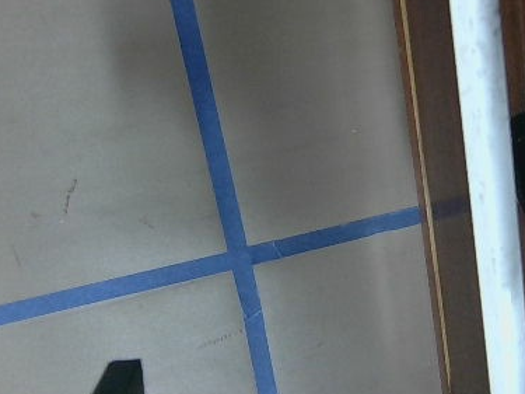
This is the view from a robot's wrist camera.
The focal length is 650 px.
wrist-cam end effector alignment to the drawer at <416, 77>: 46 millimeters to the right, 69 millimeters up
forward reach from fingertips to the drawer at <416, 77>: 147 millimeters
